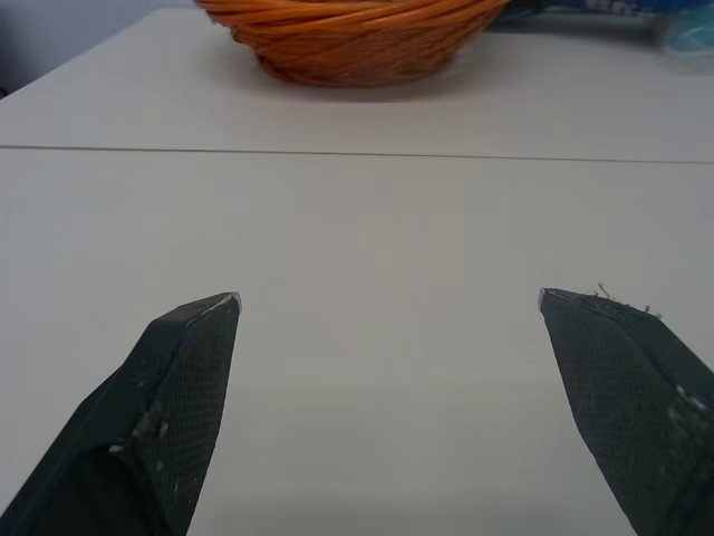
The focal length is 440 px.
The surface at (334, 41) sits 30.0 centimeters from the camera.
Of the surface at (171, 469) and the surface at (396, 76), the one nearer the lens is the surface at (171, 469).
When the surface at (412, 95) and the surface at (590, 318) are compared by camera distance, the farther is the surface at (412, 95).
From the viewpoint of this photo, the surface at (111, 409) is 6.0 centimeters away.
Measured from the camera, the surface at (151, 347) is 6.9 centimeters away.
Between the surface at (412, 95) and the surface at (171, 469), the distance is 33.4 centimeters.
